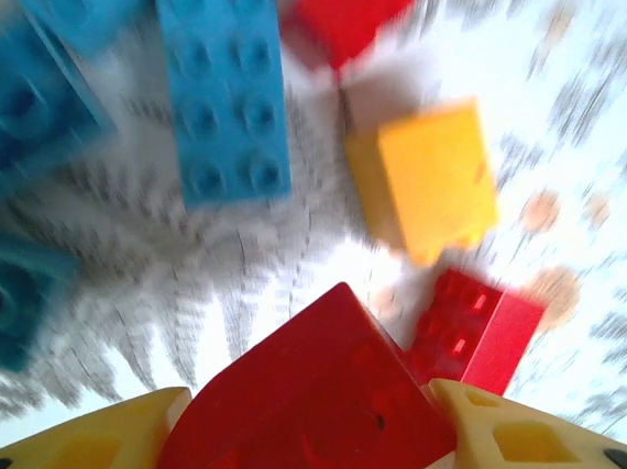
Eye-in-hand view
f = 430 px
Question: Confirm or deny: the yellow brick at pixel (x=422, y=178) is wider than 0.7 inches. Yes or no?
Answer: Yes.

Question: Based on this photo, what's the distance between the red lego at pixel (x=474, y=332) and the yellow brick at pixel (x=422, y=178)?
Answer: 2.2 inches.

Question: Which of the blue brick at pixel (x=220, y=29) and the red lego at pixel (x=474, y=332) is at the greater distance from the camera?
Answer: The red lego.

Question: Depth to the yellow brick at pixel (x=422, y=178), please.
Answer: 4.8 inches.

